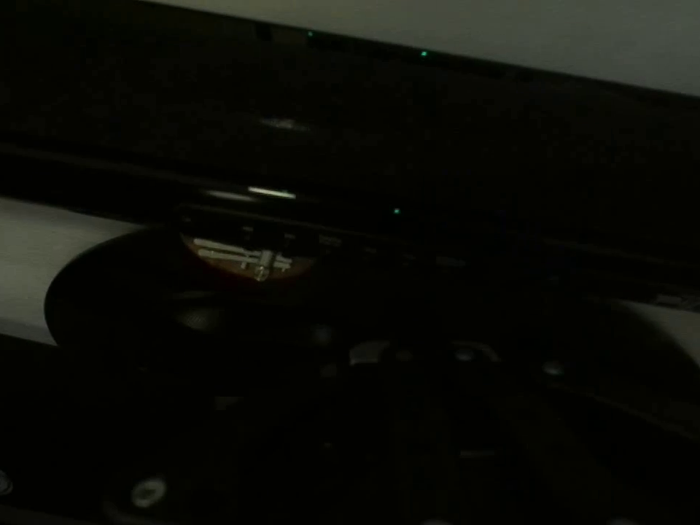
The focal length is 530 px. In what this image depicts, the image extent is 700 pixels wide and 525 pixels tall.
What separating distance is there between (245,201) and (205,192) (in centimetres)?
1.3

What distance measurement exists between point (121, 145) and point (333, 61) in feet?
0.266

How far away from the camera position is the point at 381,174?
17.4cm

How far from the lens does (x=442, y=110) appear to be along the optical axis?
0.190 meters

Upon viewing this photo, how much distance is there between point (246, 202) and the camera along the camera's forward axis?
0.546 ft

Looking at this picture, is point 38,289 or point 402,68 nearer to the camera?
point 402,68

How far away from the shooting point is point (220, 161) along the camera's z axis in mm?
167

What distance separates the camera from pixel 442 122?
0.187 metres

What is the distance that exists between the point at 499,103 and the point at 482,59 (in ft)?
0.115

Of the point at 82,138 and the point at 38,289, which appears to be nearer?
the point at 82,138

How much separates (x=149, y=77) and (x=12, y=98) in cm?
4.3

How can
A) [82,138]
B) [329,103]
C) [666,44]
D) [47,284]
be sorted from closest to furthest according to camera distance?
[82,138] → [329,103] → [666,44] → [47,284]

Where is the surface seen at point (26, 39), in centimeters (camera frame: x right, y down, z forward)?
(-11.1, -7.7, 17.6)

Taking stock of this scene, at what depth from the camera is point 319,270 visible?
27.8 cm

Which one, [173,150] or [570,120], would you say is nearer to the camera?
[173,150]

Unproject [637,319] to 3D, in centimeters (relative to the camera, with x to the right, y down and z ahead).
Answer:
(15.7, 3.1, 30.6)

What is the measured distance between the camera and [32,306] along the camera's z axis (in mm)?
321

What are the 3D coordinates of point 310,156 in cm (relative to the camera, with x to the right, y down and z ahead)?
(-1.3, -3.4, 17.3)

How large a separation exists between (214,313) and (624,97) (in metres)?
0.217

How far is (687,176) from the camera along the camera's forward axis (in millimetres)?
192

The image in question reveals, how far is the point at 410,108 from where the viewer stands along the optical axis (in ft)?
0.618

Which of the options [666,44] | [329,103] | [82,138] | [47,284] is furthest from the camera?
[47,284]

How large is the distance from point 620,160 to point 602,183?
1.4 centimetres
